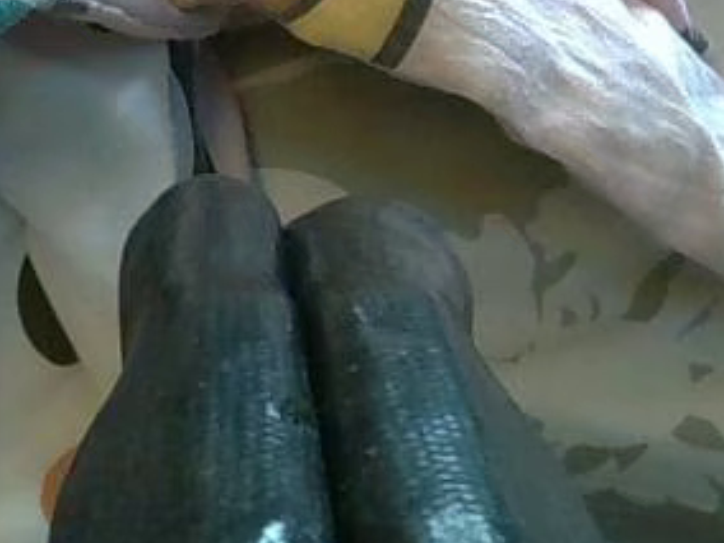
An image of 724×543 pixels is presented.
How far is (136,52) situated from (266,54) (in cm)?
5.3

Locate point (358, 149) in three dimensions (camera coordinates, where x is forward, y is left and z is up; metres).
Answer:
(0.227, 0.001, 0.027)

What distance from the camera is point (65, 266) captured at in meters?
0.175

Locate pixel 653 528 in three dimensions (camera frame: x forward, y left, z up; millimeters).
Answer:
(270, -70, -63)

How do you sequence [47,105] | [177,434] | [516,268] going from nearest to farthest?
[177,434], [47,105], [516,268]

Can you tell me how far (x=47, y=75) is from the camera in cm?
16.2

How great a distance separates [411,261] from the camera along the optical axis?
0.081m

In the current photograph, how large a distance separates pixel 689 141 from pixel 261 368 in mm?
151

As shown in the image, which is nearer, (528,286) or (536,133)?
(536,133)

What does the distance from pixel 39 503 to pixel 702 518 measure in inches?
6.30

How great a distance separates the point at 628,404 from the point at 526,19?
96 millimetres

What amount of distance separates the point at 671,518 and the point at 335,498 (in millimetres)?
221

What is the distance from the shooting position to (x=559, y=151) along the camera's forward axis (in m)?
0.185

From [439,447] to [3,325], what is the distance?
130mm

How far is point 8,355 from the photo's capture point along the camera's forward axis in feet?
0.573

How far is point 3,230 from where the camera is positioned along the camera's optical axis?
0.168 meters

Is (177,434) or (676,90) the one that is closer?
(177,434)

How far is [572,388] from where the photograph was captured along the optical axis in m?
0.235

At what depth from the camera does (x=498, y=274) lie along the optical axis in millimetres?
230

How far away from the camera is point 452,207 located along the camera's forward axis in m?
0.228

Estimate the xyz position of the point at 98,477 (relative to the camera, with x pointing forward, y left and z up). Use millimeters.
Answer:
(63, 16, -13)

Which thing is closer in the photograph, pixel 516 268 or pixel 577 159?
pixel 577 159

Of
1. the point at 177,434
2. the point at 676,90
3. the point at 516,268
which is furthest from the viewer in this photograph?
the point at 516,268
